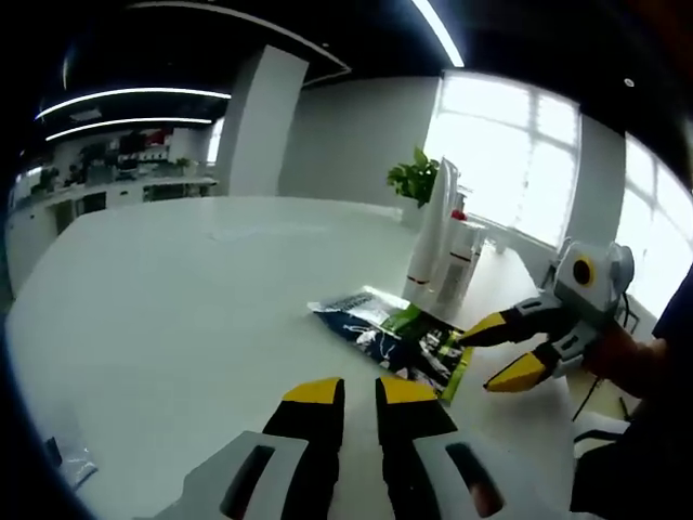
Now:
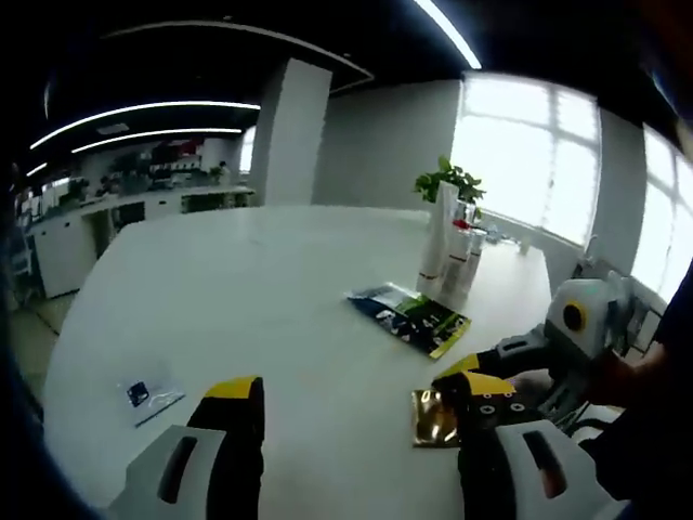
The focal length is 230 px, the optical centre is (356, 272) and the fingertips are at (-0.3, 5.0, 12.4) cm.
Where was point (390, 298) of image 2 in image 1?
[372, 310]
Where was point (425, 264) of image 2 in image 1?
[416, 265]
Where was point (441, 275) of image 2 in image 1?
[435, 279]
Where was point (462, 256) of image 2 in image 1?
[466, 254]
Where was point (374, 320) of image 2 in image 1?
[352, 343]
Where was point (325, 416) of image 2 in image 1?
out of view
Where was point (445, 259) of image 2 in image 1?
[443, 258]
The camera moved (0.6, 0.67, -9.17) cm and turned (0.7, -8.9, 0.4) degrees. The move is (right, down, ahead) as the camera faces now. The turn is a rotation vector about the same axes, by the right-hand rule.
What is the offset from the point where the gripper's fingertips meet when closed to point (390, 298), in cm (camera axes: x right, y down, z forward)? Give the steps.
Same point in image 1: (372, 310)
Lens distortion: small
With the camera's turn undone = (372, 310) rotated by (-0.7, 8.9, -0.4) degrees = (409, 314)
Disparity in x = 409 - 390 = 19 px
Pixels from centre = 409 - 356 = 53 px
Depth = (focal length * move right - pixels from centre * move ahead) / disparity = (230 * 0.6 - 53 * (-9.17)) / 19 = (138 - (-486.01)) / 19 = 624.01 / 19 = 32.8 cm
Right of the camera = (x - centre x) * depth / focal length = (390 - 356) * 32.8 / 230 = 4.8 cm
Down from the camera = (y - centre y) * depth / focal length = (298 - 272) * 32.8 / 230 = 3.7 cm
From the fingertips = (right, down, depth) - fingertips = (4.8, 3.7, 32.8) - (-0.3, 5.0, 12.4) = (5.1, -1.3, 20.4) cm
Between the fingers? no
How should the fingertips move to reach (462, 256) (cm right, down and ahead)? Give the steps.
Same point in image 1: (466, 254)
Lens distortion: small
With the camera's turn undone = (466, 254) rotated by (-0.7, 8.9, -0.4) degrees = (514, 254)
Disparity in x = 514 - 462 = 52 px
Pixels from centre = 514 - 356 = 158 px
Depth = (focal length * move right - pixels from centre * move ahead) / disparity = (230 * 0.6 - 158 * (-9.17)) / 52 = (138 - (-1448.86)) / 52 = 1586.86 / 52 = 30.5 cm
Right of the camera ~ 15.2 cm
Down from the camera ~ -2.4 cm
From the fingertips = (right, down, depth) - fingertips = (15.2, -2.4, 30.5) - (-0.3, 5.0, 12.4) = (15.5, -7.4, 18.1) cm
Between the fingers? no
